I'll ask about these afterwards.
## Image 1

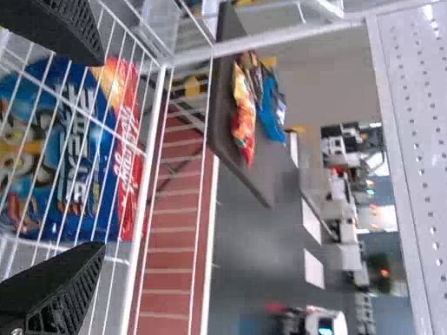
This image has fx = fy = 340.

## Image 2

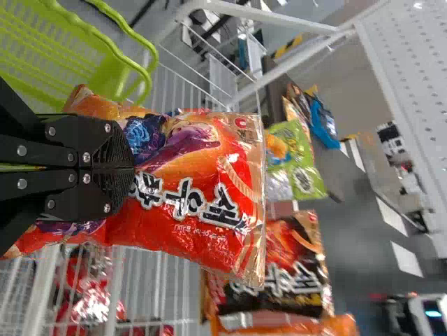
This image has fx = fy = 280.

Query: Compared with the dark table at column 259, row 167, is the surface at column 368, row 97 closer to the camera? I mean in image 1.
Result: no
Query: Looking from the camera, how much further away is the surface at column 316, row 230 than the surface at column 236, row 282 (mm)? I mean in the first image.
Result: 3418
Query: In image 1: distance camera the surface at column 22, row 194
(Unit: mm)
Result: 456
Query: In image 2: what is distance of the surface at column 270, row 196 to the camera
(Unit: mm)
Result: 502
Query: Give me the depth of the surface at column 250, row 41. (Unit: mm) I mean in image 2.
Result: 2285
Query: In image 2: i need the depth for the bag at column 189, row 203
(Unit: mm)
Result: 191
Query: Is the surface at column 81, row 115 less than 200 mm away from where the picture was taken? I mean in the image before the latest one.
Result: no
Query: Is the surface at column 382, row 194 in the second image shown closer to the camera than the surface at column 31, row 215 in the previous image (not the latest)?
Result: no
